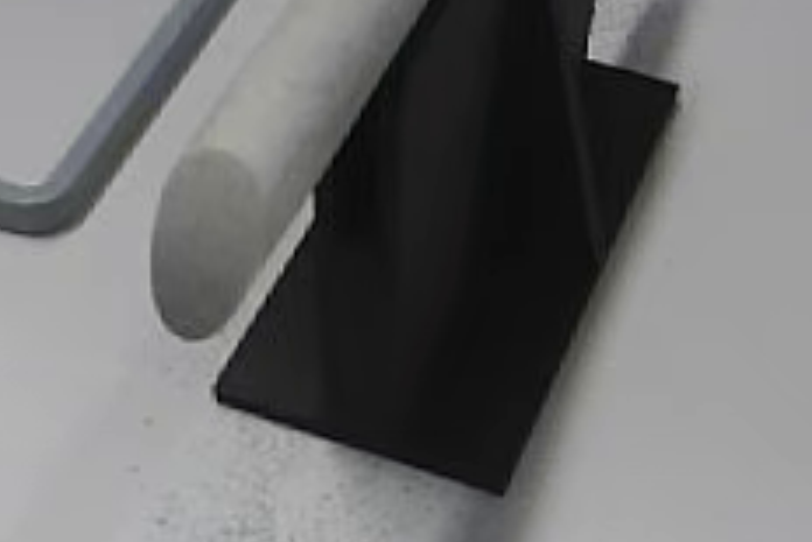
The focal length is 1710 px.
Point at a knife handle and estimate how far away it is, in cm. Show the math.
Pixel: (274, 134)
Edges: (260, 42), (360, 107)
Apparent size = sqrt((360 - 260)**2 + (107 - 42)**2) = 119 px
Real size ~ 2.1 cm
Depth = focal length * real size / apparent size = 1710 * 2.1 / 119 = 30.2 cm
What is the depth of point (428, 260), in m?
0.388
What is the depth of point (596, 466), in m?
0.420
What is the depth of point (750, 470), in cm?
42.2
